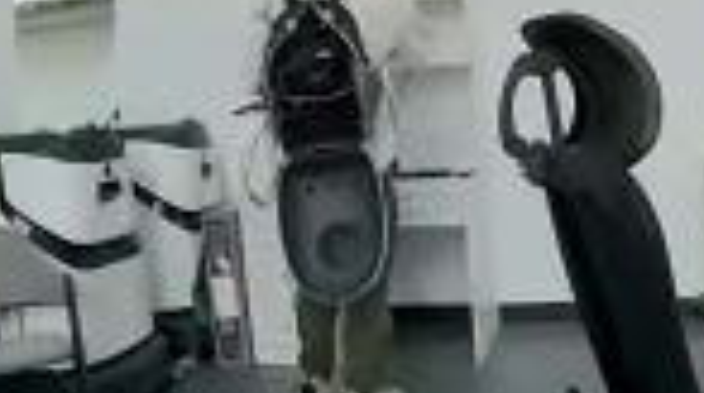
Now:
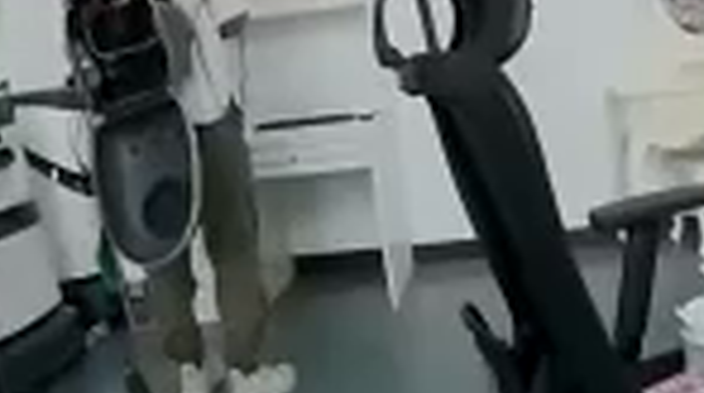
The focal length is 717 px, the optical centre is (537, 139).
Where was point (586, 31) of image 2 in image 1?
[690, 103]
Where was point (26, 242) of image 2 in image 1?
[126, 271]
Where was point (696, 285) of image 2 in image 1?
out of view
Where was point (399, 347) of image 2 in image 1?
out of view
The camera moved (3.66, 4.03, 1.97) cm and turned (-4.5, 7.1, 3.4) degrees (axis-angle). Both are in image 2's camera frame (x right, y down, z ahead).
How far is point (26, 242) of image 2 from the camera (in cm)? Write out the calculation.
Match in image 1: (126, 271)
Lens distortion: too large to triangulate
Depth ≈ 236.5 cm
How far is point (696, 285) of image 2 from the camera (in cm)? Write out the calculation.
Match in image 1: out of view, so can't triangulate
Depth ≈ 281.1 cm
